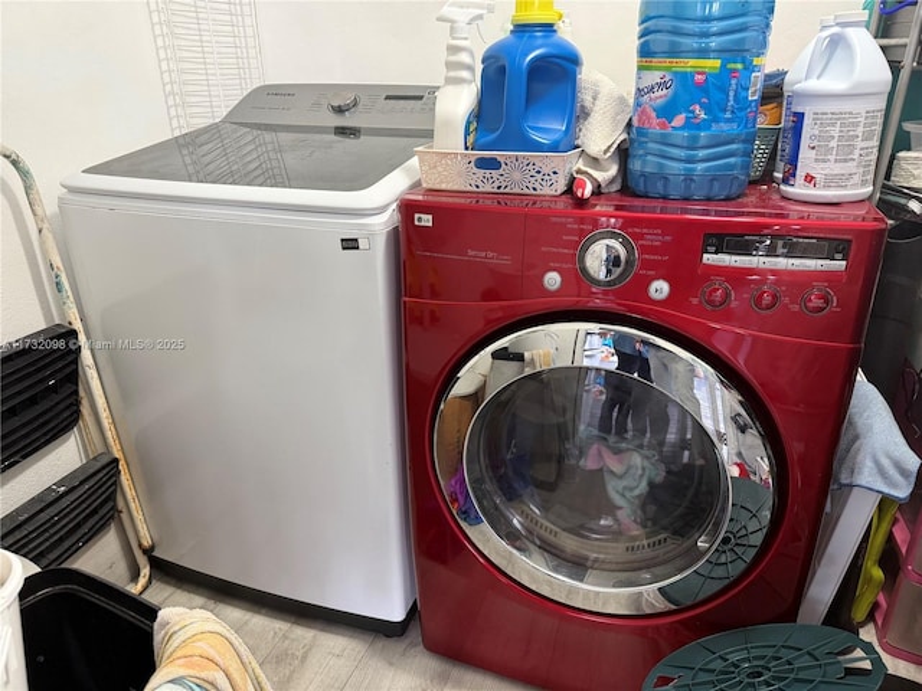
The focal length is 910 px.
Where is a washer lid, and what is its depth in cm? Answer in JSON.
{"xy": [285, 151], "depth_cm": 173.7}
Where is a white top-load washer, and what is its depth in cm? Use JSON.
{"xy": [262, 339], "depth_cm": 158.4}
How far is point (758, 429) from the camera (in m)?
1.360
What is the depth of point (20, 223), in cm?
164.8
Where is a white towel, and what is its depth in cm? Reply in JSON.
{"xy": [601, 131], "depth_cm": 144.2}
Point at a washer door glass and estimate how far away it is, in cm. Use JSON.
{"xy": [605, 467], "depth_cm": 158.4}
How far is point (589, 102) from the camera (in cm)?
148.6
